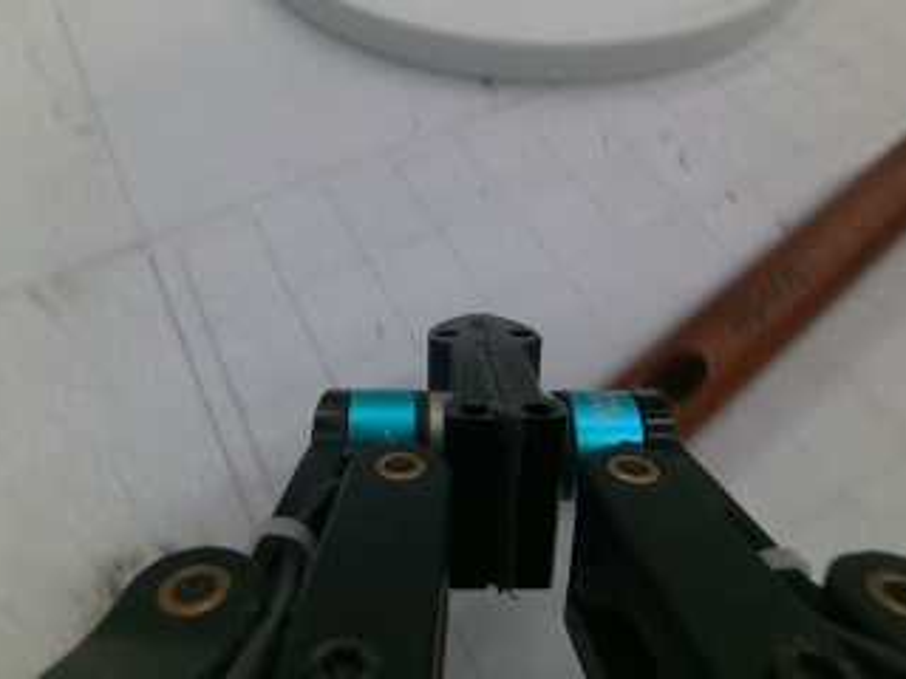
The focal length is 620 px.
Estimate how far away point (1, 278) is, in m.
0.146
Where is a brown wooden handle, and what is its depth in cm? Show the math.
Position in the image: (709, 357)
Endpoints: (781, 243), (828, 300)
Span in the image = sqrt((828 - 781)^2 + (300 - 243)^2) = 74 px
Real span: about 1.6 cm
Distance = focal length * real span / span in the image = 620 * 1.6 / 74 = 13.4 cm
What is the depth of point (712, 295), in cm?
14.2
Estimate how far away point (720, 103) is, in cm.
17.5
